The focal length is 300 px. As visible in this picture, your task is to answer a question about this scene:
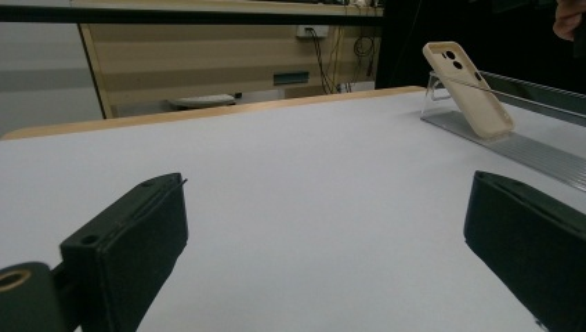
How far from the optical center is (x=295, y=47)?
5.077 feet

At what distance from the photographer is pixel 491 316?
0.180m

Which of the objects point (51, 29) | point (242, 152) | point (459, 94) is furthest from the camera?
point (51, 29)

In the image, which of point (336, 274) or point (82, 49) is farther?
point (82, 49)

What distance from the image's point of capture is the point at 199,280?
19.3 centimetres

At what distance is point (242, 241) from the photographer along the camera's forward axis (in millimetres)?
225

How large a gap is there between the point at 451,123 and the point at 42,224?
1.620 ft

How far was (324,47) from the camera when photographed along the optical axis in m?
1.614

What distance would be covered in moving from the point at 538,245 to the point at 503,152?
373 mm

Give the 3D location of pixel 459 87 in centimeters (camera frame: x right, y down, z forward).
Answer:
(24.4, -11.5, 43.8)

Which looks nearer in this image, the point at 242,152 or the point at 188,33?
the point at 242,152

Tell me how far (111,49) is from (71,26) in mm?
140

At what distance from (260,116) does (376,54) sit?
1553mm

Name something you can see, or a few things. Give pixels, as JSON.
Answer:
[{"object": "clear acrylic stand", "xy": [442, 86]}]

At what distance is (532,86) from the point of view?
40.4 centimetres

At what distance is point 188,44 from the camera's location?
1321 mm

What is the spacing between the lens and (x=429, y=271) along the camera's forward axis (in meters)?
0.207

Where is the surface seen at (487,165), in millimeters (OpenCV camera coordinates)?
(228, -1, 350)
